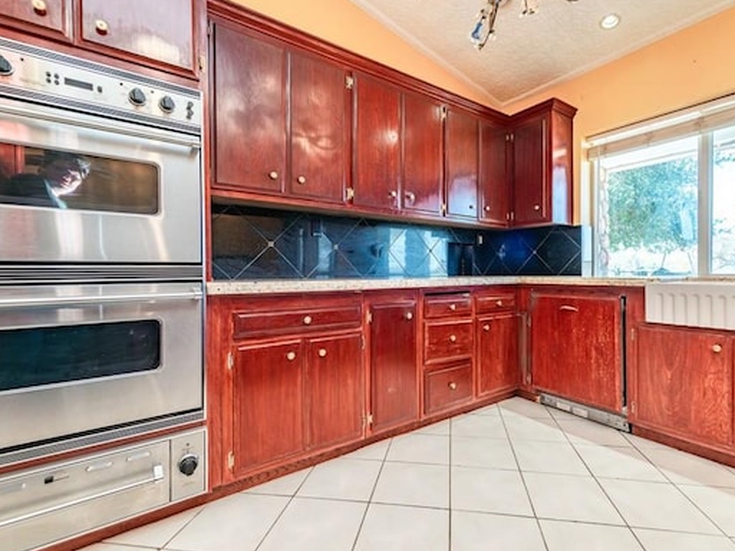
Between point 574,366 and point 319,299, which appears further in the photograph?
point 574,366

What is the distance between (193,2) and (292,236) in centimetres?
121

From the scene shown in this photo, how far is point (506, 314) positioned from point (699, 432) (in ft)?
3.98

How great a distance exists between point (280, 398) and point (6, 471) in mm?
850

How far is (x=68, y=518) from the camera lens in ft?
4.24

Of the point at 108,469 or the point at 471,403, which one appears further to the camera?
the point at 471,403

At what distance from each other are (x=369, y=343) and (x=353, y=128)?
50.3 inches

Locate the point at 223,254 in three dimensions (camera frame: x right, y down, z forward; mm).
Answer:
(-802, -119, 2157)

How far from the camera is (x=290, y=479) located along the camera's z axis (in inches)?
67.8

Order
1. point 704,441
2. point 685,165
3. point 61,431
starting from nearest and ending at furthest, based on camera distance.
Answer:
1. point 61,431
2. point 704,441
3. point 685,165

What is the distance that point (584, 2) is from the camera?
6.83 feet

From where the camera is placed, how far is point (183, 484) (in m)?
1.47

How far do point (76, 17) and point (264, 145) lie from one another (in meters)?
0.80

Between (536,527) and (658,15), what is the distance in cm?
292

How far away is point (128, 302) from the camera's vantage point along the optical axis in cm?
137

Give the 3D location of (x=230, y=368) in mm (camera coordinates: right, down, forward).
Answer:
(-558, 385, 1583)

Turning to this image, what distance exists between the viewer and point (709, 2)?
194cm

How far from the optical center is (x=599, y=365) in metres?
2.17

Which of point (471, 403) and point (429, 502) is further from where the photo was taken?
point (471, 403)

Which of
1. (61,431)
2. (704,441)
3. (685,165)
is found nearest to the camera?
(61,431)

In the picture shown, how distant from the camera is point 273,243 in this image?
2.30m

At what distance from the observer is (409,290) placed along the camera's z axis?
210 centimetres

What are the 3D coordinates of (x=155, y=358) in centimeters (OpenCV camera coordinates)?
(-77, 31, 144)
